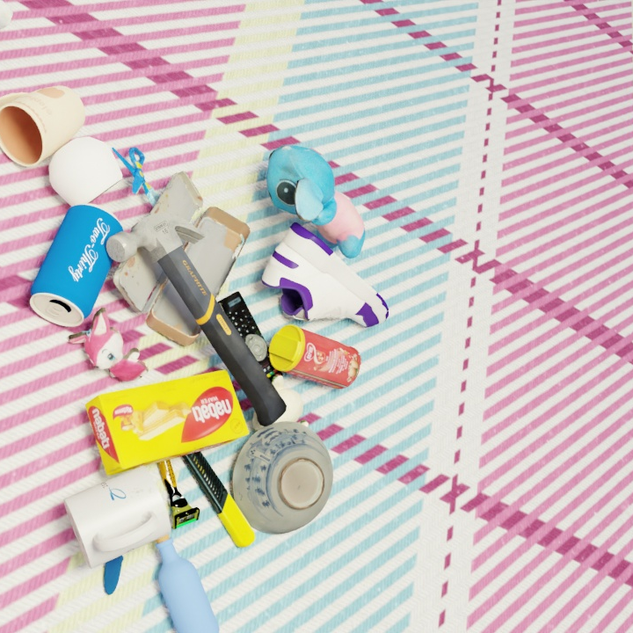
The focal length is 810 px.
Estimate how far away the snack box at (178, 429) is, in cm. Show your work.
Edges: (94, 438), (238, 399)
Actual size across the view: about 18.6 cm
Size in pixels = sqrt((238 - 94)^2 + (438 - 399)^2) = 149 px
Depth = focal length * actual size / size in pixels = 810 * 18.6 / 149 = 101.1 cm
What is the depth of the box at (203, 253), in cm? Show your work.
Edges: (220, 208), (147, 325)
Actual size across the view: about 18.9 cm
Size in pixels = sqrt((220 - 147)^2 + (325 - 208)^2) = 138 px
Depth = focal length * actual size / size in pixels = 810 * 18.9 / 138 = 110.9 cm
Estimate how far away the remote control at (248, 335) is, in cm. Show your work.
Edges: (227, 296), (275, 379)
Actual size across the view: about 13.6 cm
Size in pixels = sqrt((275 - 227)^2 + (379 - 296)^2) = 96 px
Depth = focal length * actual size / size in pixels = 810 * 13.6 / 96 = 114.8 cm
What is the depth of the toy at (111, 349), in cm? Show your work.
Edges: (91, 321), (140, 376)
Actual size across the view: about 9.1 cm
Size in pixels = sqrt((140 - 91)^2 + (376 - 321)^2) = 74 px
Depth = focal length * actual size / size in pixels = 810 * 9.1 / 74 = 99.6 cm
